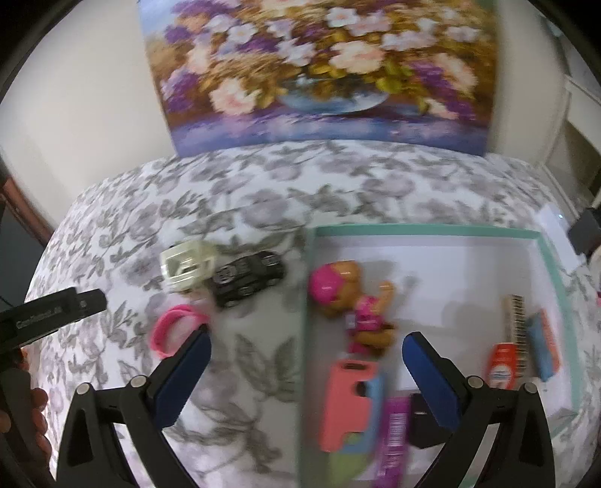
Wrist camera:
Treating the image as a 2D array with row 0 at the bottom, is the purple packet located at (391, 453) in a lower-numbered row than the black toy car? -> yes
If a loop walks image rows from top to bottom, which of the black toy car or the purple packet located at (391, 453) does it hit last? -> the purple packet
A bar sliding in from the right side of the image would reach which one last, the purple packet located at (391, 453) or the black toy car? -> the black toy car
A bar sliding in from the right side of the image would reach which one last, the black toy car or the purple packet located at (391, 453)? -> the black toy car
